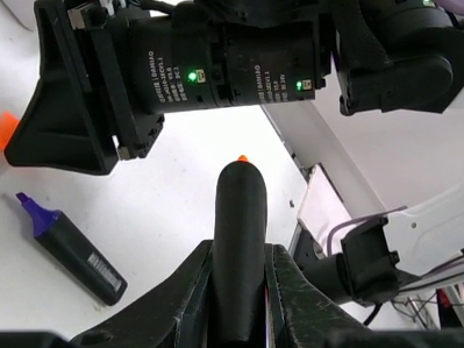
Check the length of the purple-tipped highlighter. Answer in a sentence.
The estimate for the length of the purple-tipped highlighter is 9.8cm.
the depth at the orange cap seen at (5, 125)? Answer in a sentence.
The distance from the camera to the orange cap seen at (5, 125) is 30.3cm.
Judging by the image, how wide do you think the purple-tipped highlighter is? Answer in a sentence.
Width-wise, the purple-tipped highlighter comes in at 2.3cm.
